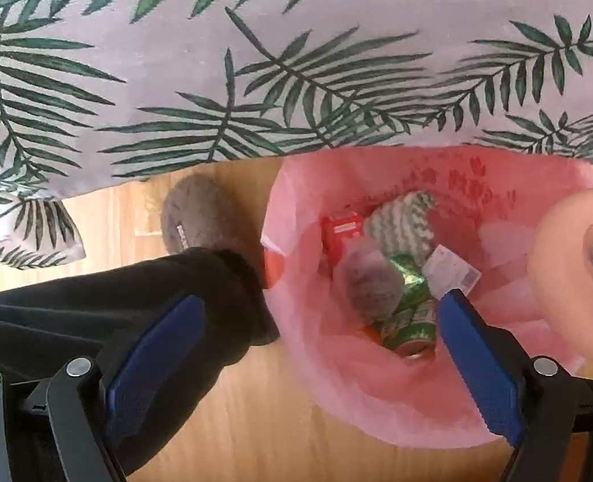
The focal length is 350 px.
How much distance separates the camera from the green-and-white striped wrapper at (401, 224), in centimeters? 43.6 cm
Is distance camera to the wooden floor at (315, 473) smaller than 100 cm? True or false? true
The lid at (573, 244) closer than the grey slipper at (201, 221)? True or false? true
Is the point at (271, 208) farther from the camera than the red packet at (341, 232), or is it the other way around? the red packet at (341, 232)
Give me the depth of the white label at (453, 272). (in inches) 17.8 in
